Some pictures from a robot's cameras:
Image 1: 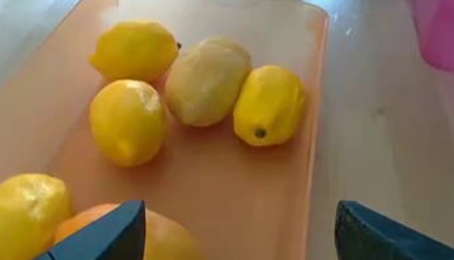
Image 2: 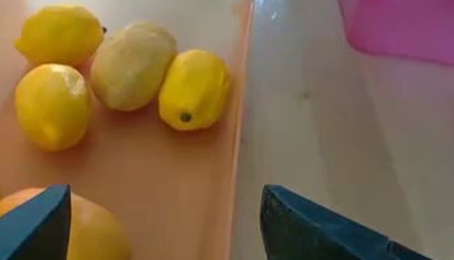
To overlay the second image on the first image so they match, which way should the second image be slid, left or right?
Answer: right
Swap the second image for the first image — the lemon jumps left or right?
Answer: right
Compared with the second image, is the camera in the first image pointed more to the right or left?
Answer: left
